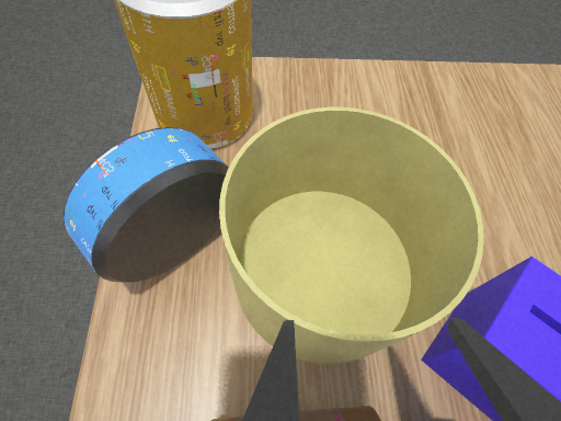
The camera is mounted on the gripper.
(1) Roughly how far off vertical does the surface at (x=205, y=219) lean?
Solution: Approximately 0°.
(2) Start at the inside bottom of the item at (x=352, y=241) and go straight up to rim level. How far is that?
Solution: Approximately 8 cm.
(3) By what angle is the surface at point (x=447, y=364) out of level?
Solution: Approximately 90°.
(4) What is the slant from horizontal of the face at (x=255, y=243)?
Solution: Approximately 0°.
